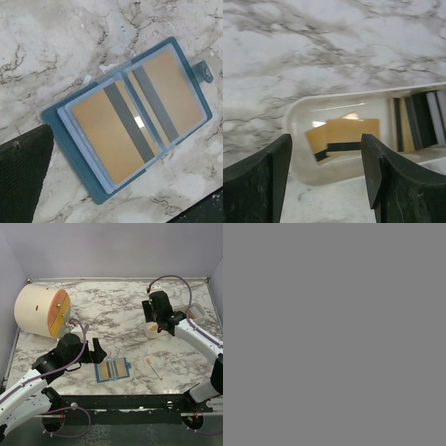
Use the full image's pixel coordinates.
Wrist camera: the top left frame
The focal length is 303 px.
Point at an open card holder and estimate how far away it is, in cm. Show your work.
Pixel: (94, 190)
Edge pixels: (67, 160), (207, 69)
Span in the image = sqrt((207 - 67)^2 + (160 - 69)^2) = 167 px
Real span ≈ 16.2 cm
Distance = focal length * real span / span in the image = 303 * 16.2 / 167 = 29.4 cm
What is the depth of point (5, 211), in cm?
10.0
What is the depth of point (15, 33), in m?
0.255
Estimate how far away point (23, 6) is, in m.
0.258
